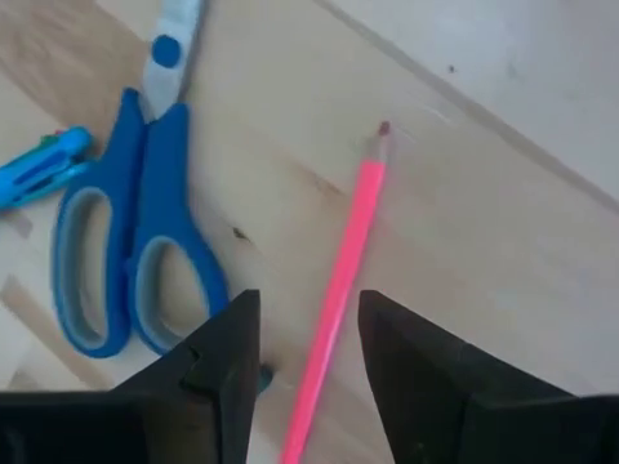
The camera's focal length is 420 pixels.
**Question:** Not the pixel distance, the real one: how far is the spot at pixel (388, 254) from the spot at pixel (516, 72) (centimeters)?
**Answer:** I'd say 6.2 cm.

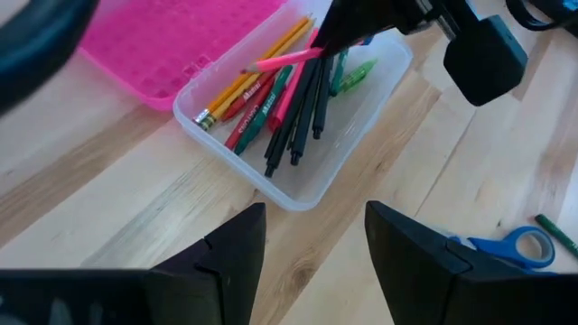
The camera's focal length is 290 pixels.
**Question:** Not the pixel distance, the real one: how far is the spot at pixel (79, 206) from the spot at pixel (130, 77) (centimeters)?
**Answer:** I'd say 11.4 cm.

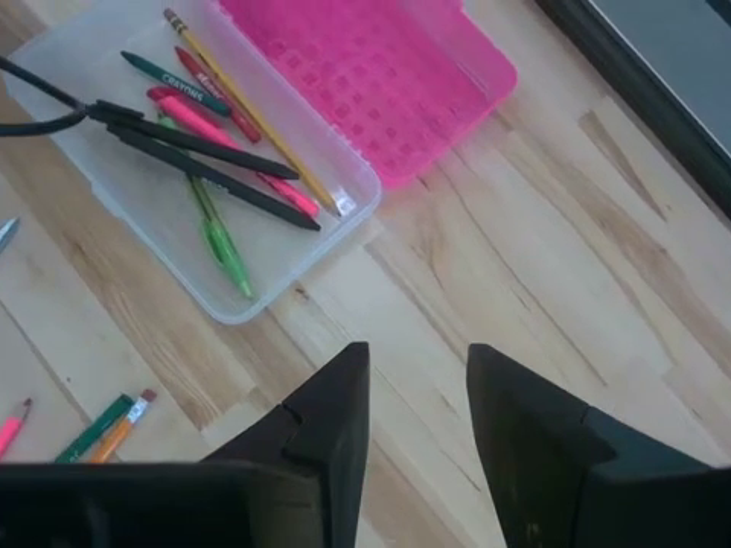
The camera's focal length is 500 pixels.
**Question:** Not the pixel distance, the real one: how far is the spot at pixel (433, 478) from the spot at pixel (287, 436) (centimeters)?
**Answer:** I'd say 27.7 cm.

